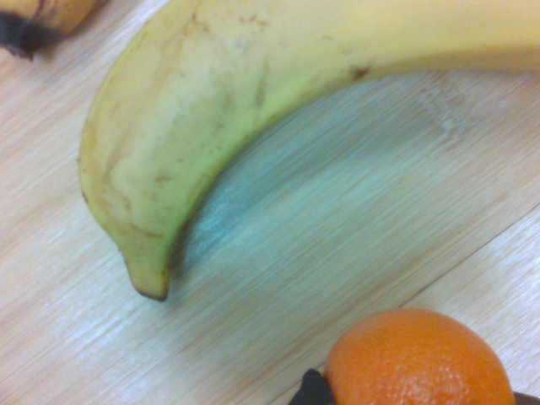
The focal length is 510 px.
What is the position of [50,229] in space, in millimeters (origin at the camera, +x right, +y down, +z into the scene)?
(-71, 10, 167)

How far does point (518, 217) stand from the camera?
172 mm

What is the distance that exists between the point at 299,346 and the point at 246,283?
0.027 metres

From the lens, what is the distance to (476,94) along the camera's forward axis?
0.571 feet

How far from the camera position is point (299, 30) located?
130 millimetres

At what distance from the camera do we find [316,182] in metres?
0.170

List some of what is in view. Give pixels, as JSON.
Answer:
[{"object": "tangerine", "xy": [418, 359]}, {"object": "banana", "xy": [186, 143]}]

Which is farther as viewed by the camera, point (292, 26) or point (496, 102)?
point (496, 102)

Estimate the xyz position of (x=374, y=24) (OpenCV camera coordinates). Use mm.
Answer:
(26, -44, 130)

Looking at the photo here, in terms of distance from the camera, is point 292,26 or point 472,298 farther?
point 472,298

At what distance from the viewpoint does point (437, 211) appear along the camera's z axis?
0.171 metres

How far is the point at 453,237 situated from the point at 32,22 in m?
0.149

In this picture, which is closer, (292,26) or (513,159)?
(292,26)

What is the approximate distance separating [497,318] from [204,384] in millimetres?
99

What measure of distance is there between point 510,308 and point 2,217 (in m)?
0.167

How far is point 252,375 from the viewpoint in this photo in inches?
6.68

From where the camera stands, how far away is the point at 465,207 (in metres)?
0.172

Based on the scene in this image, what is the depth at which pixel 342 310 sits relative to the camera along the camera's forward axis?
17.1 centimetres
